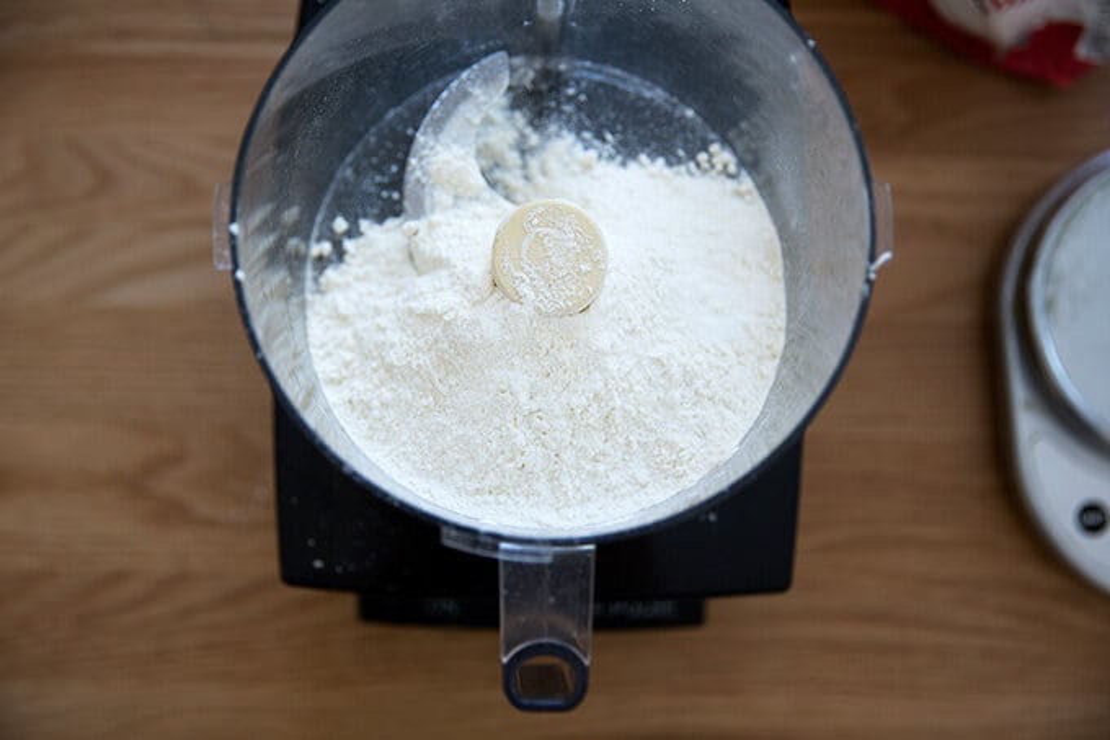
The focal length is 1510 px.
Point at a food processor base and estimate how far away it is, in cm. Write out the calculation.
Pixel: (466, 585)
Opposite edges: (279, 536), (789, 561)
Apparent size = √((789 - 279)² + (561 - 536)²) = 511 px
Real size ≈ 20.0 cm
Distance from the camera = focal length × real size / apparent size = 1510 × 20.0 / 511 = 59.1 cm
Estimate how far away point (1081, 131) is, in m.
0.670
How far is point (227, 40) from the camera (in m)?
0.657
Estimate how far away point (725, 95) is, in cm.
60.3
